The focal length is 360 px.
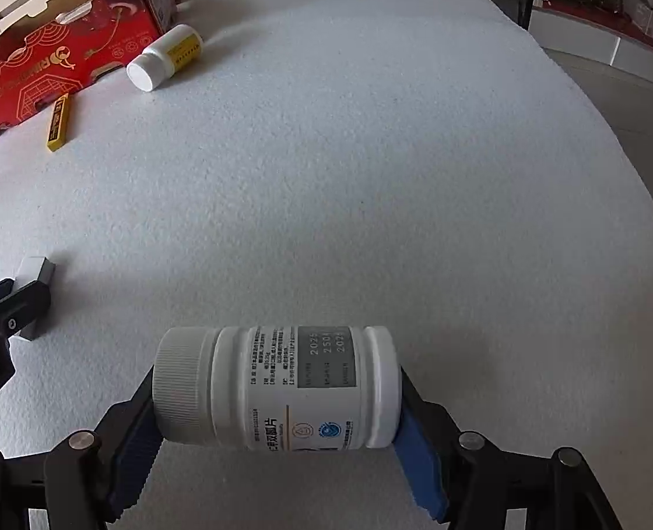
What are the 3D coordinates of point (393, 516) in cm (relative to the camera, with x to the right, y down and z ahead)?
(2.7, 8.9, 10.4)

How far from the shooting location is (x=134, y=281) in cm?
15.7

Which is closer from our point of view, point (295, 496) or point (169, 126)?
point (295, 496)

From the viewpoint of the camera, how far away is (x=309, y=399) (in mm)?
88

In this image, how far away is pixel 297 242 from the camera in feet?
0.53

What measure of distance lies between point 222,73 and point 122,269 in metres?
0.17

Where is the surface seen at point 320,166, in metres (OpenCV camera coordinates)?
(-0.002, -0.051, 0.183)

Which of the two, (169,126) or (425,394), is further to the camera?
(169,126)

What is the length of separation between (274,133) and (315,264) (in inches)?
3.60

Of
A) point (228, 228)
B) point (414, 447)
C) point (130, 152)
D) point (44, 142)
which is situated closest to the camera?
point (414, 447)

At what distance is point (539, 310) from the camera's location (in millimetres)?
139

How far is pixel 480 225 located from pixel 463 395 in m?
0.08

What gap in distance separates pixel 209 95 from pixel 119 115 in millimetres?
80

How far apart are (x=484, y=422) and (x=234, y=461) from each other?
0.315ft

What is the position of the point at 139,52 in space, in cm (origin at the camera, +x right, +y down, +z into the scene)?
(-17.0, -20.7, 26.4)

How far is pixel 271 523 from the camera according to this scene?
0.10 meters

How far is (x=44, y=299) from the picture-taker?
14.6cm

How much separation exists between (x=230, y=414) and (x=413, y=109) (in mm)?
196

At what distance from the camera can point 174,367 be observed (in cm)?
8.9

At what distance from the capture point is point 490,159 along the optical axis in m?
0.18

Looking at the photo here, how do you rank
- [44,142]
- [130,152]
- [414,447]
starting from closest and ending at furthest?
[414,447], [130,152], [44,142]

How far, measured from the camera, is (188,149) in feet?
0.65
